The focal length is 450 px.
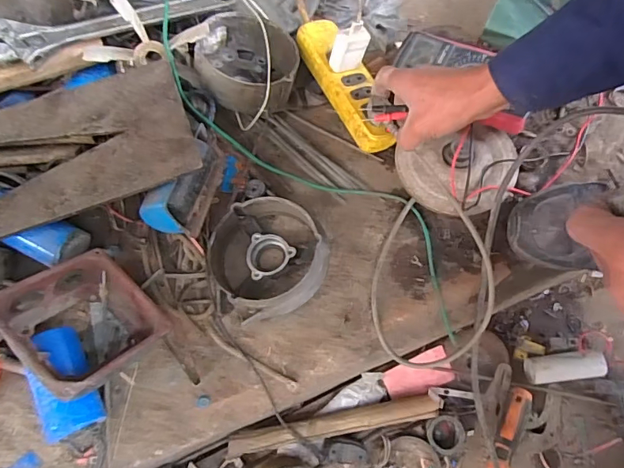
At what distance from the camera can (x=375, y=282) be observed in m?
0.51

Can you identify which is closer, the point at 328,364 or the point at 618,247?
the point at 618,247

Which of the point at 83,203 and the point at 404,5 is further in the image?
the point at 404,5

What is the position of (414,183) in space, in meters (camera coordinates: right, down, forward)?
(0.122, -0.061, 0.531)

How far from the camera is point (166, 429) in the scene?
47.4cm

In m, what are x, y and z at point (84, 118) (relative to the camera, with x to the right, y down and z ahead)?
(-0.243, -0.123, 0.499)

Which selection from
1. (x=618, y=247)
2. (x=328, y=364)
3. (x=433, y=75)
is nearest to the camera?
(x=618, y=247)

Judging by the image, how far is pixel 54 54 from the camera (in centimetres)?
52.5

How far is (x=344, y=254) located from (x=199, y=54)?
0.28m

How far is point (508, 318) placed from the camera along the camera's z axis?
2.099ft

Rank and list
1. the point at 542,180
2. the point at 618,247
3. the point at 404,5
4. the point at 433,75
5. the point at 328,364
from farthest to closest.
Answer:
1. the point at 404,5
2. the point at 542,180
3. the point at 328,364
4. the point at 433,75
5. the point at 618,247

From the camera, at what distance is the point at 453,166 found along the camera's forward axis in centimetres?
51.0

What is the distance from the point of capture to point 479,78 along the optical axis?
1.330 ft

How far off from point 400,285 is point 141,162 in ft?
1.02

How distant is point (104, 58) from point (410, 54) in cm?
36.4

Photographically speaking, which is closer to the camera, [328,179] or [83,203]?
[83,203]

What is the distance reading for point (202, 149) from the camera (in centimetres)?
52.2

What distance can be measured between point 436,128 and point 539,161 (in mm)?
192

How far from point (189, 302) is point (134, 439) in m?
0.14

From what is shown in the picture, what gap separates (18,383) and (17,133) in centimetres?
26.1

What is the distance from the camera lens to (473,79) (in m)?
0.41

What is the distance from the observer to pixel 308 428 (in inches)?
21.83

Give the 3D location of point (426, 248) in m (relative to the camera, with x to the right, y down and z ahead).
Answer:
(0.136, 0.017, 0.528)
